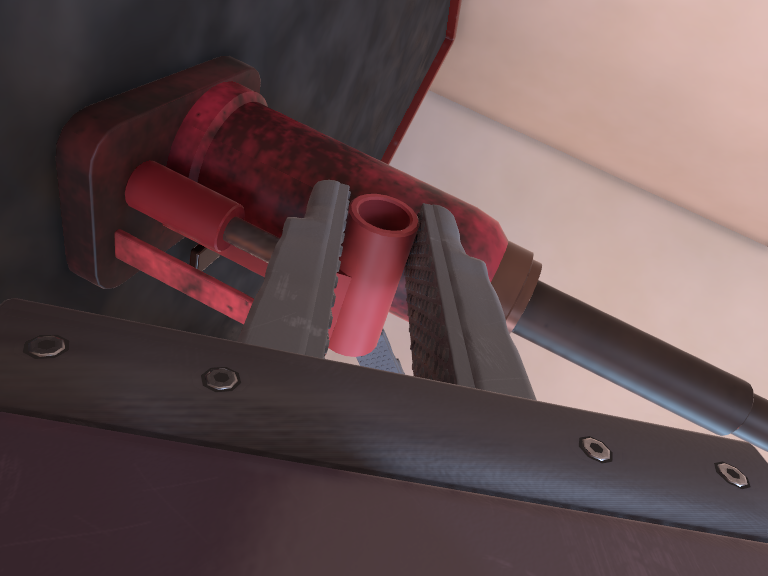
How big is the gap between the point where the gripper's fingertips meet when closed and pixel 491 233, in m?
0.048

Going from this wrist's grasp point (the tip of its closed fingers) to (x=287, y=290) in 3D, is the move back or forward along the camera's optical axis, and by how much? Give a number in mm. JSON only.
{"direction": "back", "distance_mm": 74}

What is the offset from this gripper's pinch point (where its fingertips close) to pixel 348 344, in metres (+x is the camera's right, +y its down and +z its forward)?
(-0.011, 0.041, 0.009)

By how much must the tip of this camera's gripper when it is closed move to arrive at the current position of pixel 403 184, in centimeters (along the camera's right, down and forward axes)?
(1.0, -1.9, 2.7)

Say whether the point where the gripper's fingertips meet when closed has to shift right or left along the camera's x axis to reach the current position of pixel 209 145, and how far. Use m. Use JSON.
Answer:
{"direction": "left", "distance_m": 0.065}

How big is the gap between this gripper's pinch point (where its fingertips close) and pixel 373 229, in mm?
22

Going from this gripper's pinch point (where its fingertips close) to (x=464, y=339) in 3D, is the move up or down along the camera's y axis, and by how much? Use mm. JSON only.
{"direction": "down", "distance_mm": 31}

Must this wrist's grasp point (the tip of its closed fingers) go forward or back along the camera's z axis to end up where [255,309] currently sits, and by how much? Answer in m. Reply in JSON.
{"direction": "back", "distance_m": 0.083}

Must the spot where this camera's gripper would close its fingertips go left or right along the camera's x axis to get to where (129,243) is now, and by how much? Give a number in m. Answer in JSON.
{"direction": "left", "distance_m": 0.091}

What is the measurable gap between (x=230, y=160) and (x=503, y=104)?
2.089ft

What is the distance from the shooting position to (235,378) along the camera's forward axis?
0.224 feet

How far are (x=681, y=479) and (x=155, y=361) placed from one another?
7.0 centimetres

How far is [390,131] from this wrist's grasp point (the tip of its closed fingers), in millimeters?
462

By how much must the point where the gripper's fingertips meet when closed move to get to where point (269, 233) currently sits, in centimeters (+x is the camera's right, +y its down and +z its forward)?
(-3.9, 0.1, 1.1)

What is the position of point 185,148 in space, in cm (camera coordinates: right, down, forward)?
(-7.5, -5.3, 20.7)

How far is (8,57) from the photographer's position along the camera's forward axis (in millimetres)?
145

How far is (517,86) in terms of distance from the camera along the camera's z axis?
708 millimetres

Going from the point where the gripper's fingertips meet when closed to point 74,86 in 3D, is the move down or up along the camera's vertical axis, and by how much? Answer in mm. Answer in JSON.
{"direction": "up", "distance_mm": 42}

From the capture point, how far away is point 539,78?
0.669m
